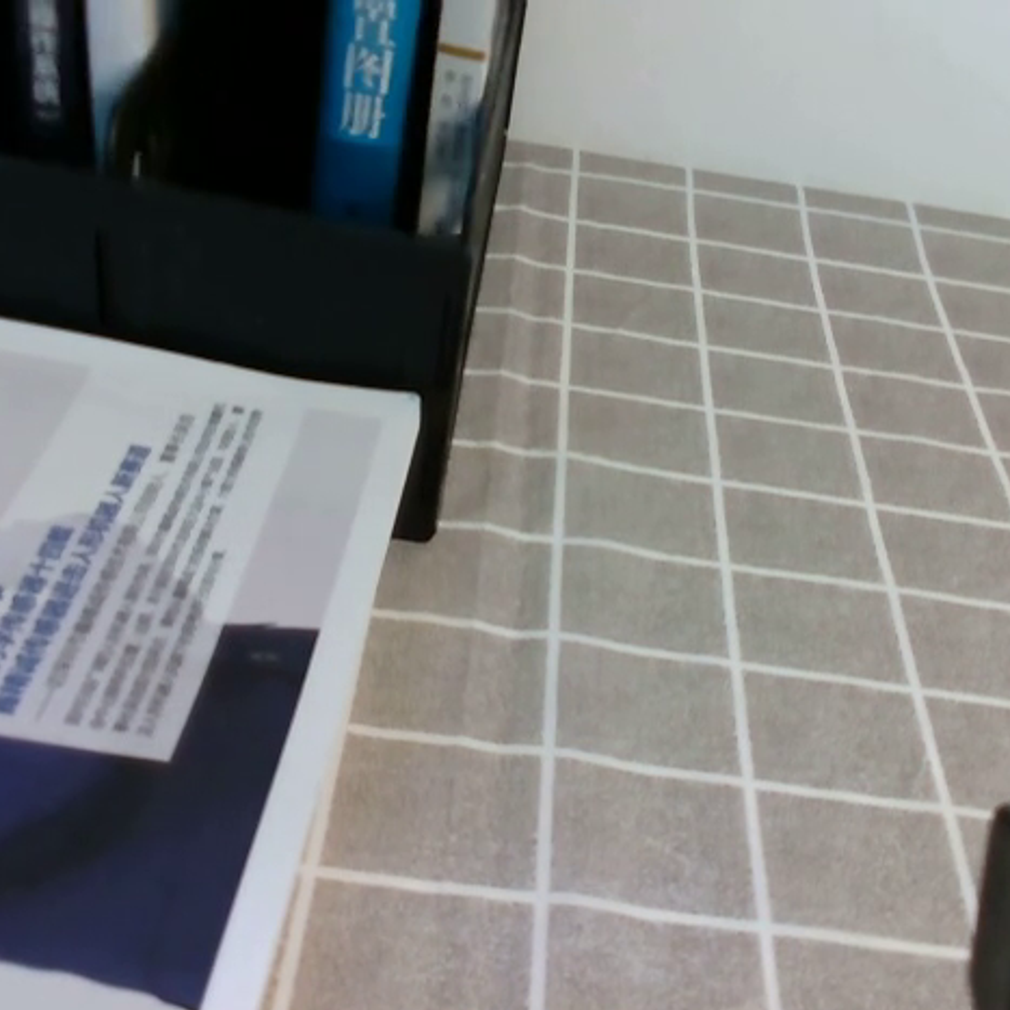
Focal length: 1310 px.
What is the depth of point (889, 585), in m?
0.389
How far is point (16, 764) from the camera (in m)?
0.234
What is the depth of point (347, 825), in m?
0.293
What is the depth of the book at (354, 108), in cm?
32.0
